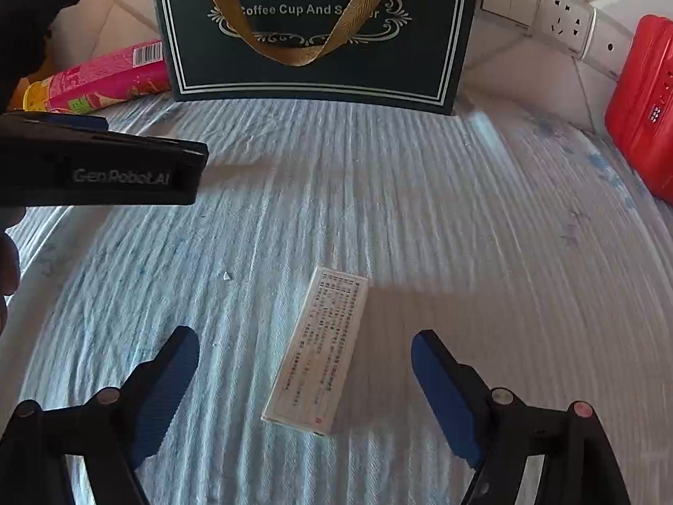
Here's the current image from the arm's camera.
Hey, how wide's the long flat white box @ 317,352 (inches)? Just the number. 1.1
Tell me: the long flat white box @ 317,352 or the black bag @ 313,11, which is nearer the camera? long flat white box
